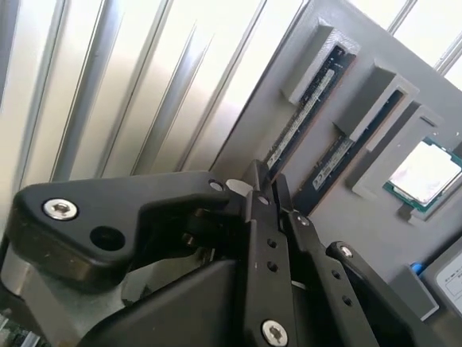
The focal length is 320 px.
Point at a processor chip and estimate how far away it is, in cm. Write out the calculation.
Position in the image: (432, 169)
Opposite edges: (404, 201), (446, 151)
Span in the image = √((446 - 404)² + (201 - 151)²) = 65 px
Real span ≈ 3.6 cm
Distance from the camera = focal length · real span / span in the image = 320 · 3.6 / 65 = 17.7 cm
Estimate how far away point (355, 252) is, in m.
0.125
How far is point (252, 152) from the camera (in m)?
0.176
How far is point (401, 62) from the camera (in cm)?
15.7
